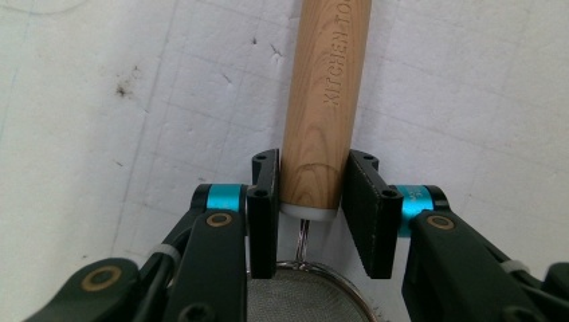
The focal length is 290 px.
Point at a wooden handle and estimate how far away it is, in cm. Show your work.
Position in the image: (334, 19)
Opposite edges: (288, 102), (355, 111)
Size in pixels = sqrt((355 - 288)**2 + (111 - 102)**2) = 68 px
Real size ~ 2.0 cm
Distance from the camera = focal length * real size / size in pixels = 290 * 2.0 / 68 = 8.5 cm
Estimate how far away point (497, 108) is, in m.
0.108
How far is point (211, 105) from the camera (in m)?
0.107
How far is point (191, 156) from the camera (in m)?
0.107
